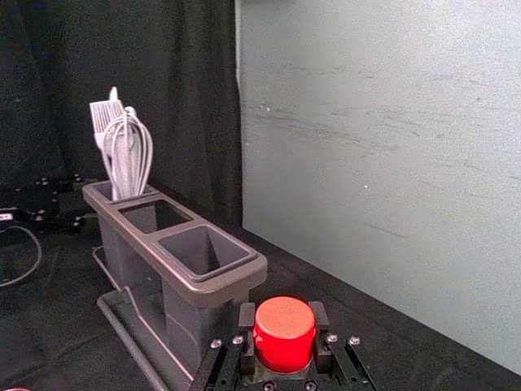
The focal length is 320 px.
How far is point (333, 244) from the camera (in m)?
0.841
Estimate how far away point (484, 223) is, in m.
0.575
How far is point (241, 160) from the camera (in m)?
1.011
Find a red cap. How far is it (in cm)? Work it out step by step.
Location: (284, 332)
Edge pixels: (254, 334), (316, 334)
Span in the image = 316 - 254 = 62 px
Actual span ~ 2.7 cm
Depth = focal length * actual span / span in the image = 320 * 2.7 / 62 = 13.9 cm
